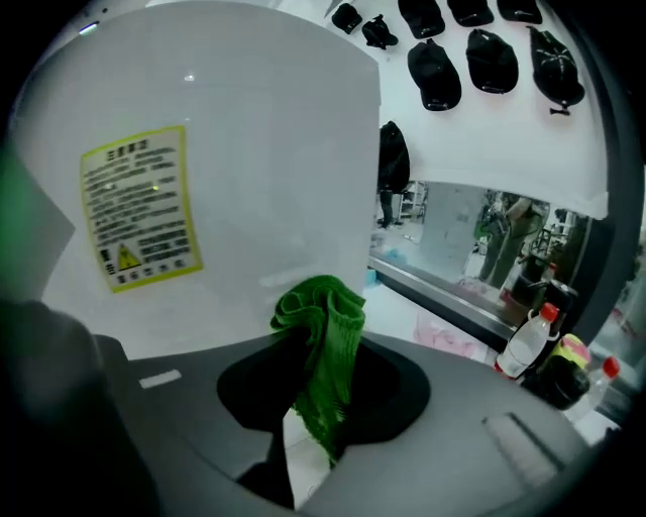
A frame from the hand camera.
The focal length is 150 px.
point (x=352, y=226) camera distance (centimetres): 11.3
point (x=328, y=135) distance from lens (centimetres): 7.7
point (x=283, y=174)-point (x=400, y=142) closer to camera: point (x=283, y=174)
viewer distance to point (x=316, y=313) (centimetres): 9.7
range point (x=392, y=120) to point (x=283, y=174) (centimetres): 62.7
